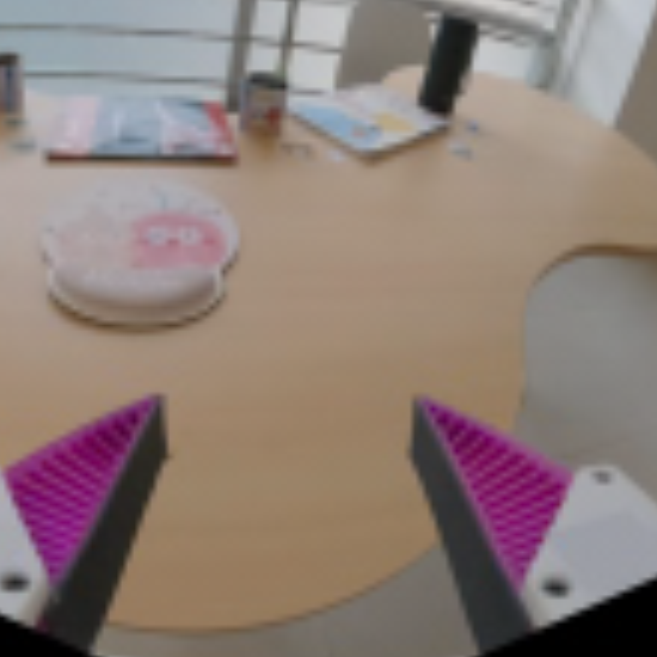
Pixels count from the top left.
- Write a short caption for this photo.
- A robot gripper reaches over a curved wooden table with a pink and white pad and a few other items.
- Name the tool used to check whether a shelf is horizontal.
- A spirit level
- Which of the point at (2, 492) and the point at (247, 128) is at the greater distance from the camera? Return JSON.
- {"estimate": "point at (247, 128)"}
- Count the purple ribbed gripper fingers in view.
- There are two purple ribbed gripper fingers.
- closer one? the point at (301, 385) / the book near (140, 128)
Return JSON.
- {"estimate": "point at (301, 385)"}
- Find the distance between the magazine near (379, 116) and the camera. In centimeters, please. Return JSON.
- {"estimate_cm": 91.1}
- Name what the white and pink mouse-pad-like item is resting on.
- It is resting on the light wooden table.
